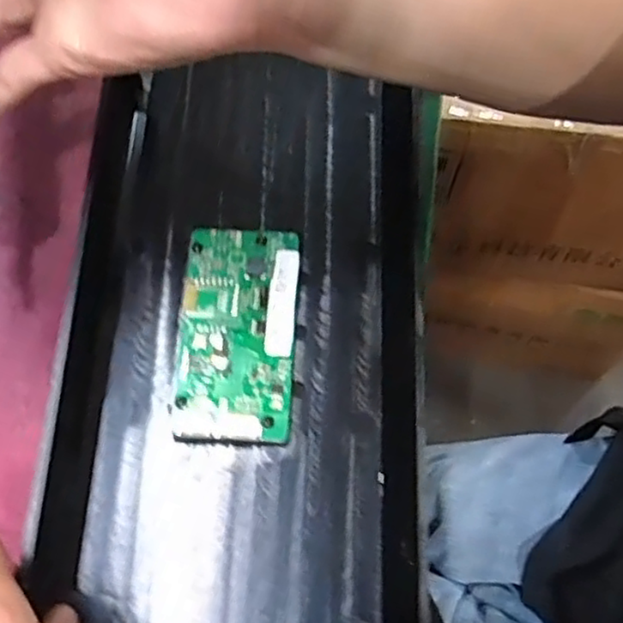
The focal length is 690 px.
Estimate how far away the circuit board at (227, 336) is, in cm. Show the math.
Opposite edges: (241, 229), (228, 445)
Physical size ≈ 9.2 cm
Size in pixels = √((241 - 228)² + (445 - 229)²) = 216 px
Depth = focal length × physical size / size in pixels = 690 × 9.2 / 216 = 29.4 cm
